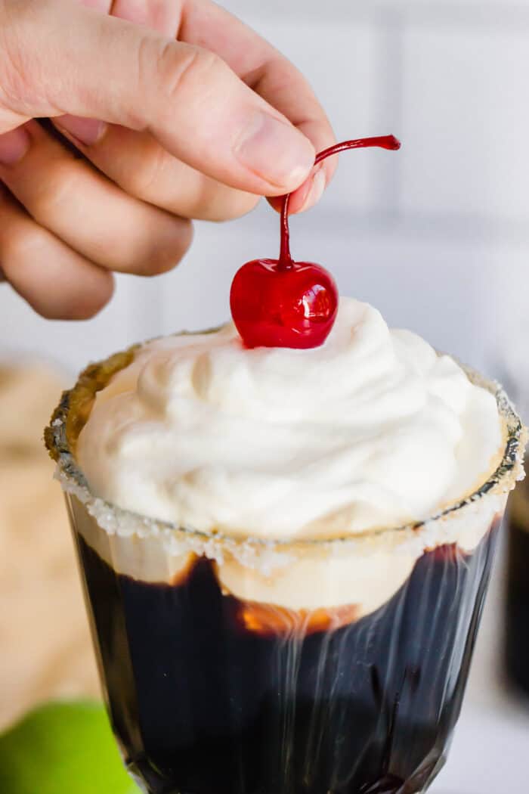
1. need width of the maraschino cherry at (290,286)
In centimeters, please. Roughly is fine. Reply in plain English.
Side to side, the width of the maraschino cherry at (290,286) is about 2 centimetres.
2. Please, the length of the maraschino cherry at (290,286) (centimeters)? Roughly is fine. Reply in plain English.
The true length of the maraschino cherry at (290,286), not its pixel size, is 4 centimetres.
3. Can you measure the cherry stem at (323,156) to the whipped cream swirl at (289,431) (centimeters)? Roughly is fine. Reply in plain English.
The 3D distance between the cherry stem at (323,156) and the whipped cream swirl at (289,431) comes to 6 centimetres.
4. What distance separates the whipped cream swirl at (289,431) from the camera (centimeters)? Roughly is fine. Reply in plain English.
Looking through the camera, the whipped cream swirl at (289,431) is about 25 centimetres away.
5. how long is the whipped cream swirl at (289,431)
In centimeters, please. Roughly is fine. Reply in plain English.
Physically, the whipped cream swirl at (289,431) is about 7 centimetres in length.
